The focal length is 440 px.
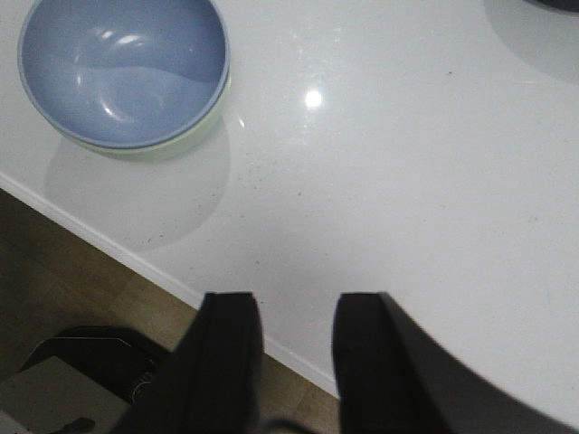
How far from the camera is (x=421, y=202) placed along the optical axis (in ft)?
1.11

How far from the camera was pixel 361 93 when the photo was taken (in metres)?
0.37

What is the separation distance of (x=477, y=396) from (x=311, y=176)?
10.94 inches

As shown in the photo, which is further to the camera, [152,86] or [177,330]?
[177,330]

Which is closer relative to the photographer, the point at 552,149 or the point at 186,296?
the point at 186,296

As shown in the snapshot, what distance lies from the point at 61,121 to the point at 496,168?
1.040 feet

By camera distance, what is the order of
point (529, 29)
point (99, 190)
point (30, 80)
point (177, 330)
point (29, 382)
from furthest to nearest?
point (177, 330) > point (29, 382) > point (529, 29) > point (99, 190) > point (30, 80)

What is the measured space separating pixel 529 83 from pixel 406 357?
0.37m

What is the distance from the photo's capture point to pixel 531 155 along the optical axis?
0.35 metres

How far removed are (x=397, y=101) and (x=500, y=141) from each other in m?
0.09

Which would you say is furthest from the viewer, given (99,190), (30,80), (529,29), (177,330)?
(177,330)

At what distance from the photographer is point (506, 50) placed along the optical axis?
0.39m

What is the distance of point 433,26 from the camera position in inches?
15.61

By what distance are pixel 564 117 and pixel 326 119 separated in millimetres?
195

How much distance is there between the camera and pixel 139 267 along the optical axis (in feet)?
1.05

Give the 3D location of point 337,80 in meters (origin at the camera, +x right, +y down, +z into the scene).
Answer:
(0.043, -0.106, 0.376)

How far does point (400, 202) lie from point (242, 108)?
14.7 centimetres

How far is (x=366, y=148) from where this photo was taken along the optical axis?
1.162 ft

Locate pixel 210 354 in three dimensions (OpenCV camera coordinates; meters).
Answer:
(-0.015, 0.029, 0.088)

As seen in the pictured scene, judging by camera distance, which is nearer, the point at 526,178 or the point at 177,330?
the point at 526,178

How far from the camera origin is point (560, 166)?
35.1cm

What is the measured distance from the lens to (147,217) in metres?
0.33

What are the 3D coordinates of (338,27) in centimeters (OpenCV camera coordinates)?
(4.6, -15.8, 39.5)
